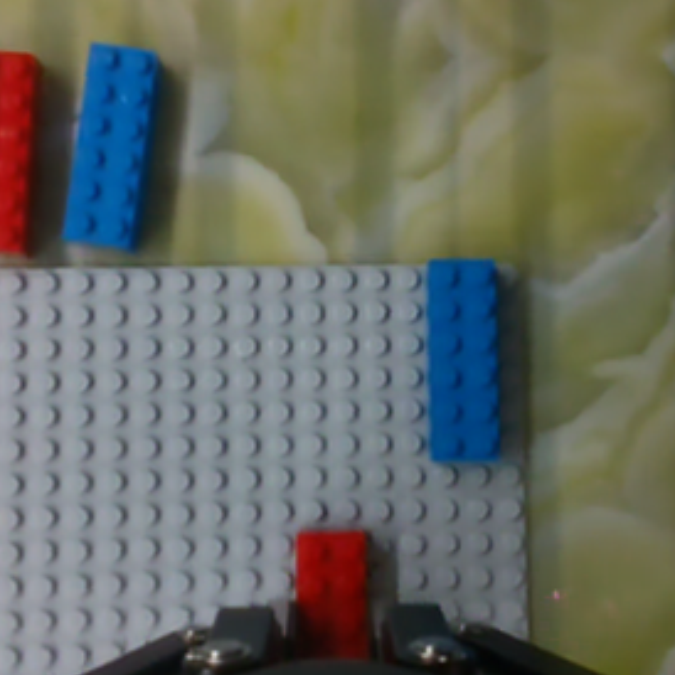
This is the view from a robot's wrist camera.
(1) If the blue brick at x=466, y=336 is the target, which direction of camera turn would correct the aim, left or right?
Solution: right
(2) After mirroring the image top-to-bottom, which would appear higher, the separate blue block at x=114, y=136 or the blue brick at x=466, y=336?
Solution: the blue brick
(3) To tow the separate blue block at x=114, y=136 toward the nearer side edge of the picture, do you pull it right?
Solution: no
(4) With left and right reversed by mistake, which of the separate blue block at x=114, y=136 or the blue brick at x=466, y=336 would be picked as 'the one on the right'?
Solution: the separate blue block
